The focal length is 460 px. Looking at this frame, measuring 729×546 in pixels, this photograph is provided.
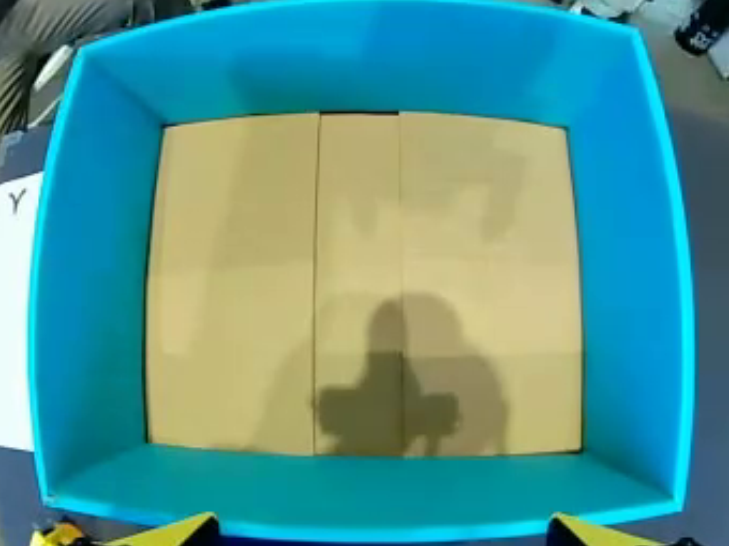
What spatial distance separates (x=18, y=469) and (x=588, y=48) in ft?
2.011

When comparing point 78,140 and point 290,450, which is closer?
point 78,140

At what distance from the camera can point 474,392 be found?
0.324 m

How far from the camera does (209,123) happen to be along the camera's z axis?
1.219ft

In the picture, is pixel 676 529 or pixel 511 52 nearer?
pixel 511 52

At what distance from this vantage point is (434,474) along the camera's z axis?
27.3 centimetres

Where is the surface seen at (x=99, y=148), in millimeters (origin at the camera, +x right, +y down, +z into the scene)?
(-189, -97, 280)

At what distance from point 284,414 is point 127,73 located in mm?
288

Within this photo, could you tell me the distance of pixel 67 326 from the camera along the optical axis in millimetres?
244

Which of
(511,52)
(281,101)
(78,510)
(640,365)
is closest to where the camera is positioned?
(78,510)

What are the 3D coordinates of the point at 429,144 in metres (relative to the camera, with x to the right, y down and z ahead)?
(0.052, -0.106, 0.359)

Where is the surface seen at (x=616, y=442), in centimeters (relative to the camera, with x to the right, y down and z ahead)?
(17.3, 11.0, 25.9)

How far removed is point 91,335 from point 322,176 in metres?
0.211

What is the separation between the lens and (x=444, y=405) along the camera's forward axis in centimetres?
32.4

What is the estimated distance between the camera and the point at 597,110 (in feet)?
0.969

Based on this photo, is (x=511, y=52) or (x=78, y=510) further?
(x=511, y=52)

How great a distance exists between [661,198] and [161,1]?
105.9cm

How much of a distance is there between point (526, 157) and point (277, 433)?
299 millimetres

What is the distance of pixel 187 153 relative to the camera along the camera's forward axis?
0.368 meters

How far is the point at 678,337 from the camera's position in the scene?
0.199 meters

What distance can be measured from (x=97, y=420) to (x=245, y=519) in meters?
0.147

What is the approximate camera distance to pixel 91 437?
25.3cm

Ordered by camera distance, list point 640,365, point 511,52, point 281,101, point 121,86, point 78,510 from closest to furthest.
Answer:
point 78,510, point 640,365, point 511,52, point 121,86, point 281,101
